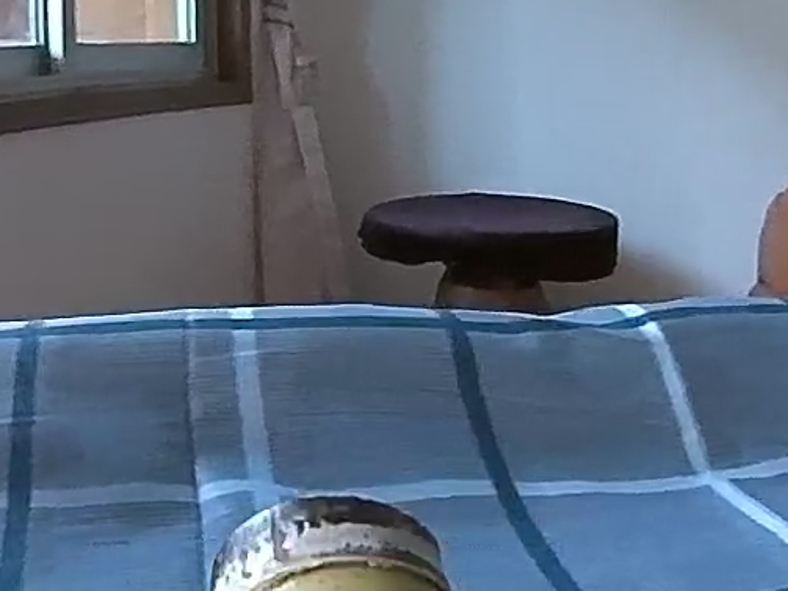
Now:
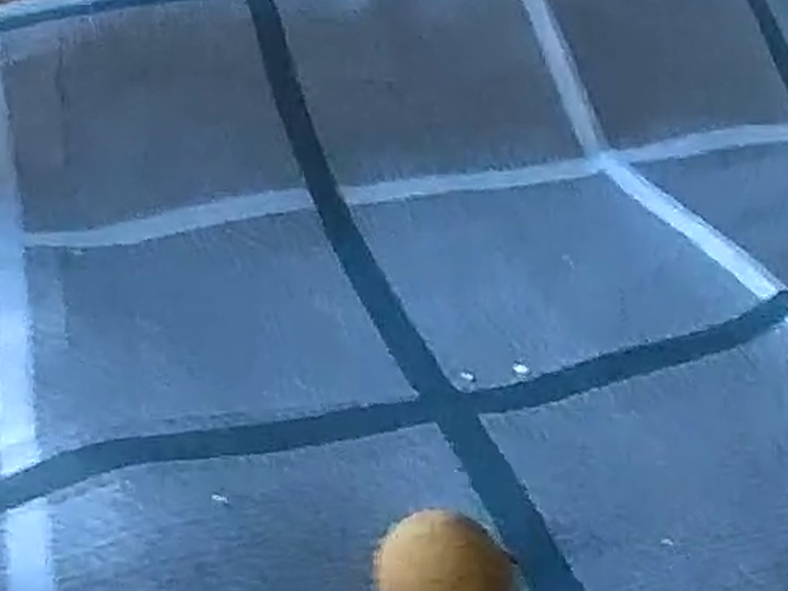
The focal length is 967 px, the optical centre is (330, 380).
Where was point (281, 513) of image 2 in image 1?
out of view
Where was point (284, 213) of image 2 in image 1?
[473, 496]
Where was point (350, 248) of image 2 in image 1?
[523, 524]
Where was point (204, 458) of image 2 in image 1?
out of view
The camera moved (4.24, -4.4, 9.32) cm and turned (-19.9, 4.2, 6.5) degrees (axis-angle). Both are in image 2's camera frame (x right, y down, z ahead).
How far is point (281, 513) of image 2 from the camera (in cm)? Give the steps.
In image 1: out of view, so can't triangulate
Depth by eye ~ 20.9 cm
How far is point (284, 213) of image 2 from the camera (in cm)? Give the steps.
In image 1: (473, 496)
Lens distortion: small
With the camera's turn undone = (473, 496) rotated by (19.9, -4.2, -6.5) degrees = (396, 143)
Parallax in x = 396 - 284 = 112 px
Pixels from centre = 396 - 330 = 66 px
Depth = (focal length * move right - pixels from centre * move ahead) / parallax = (967 * 4.24 - 66 * 9.32) / 112 = (4100.08 - 615.12) / 112 = 3484.96 / 112 = 31.1 cm
